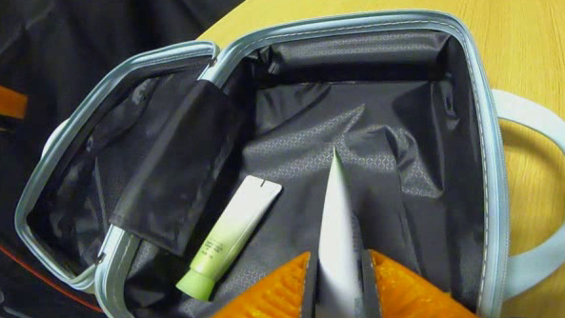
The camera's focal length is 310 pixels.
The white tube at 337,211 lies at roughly 6.0 in from the camera.
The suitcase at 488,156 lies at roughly 5.3 in from the camera.
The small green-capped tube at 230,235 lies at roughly 8.8 in from the camera.
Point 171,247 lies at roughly 8.1 in from the camera.
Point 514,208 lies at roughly 7.1 in from the camera.
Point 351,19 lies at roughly 9.6 in from the camera.
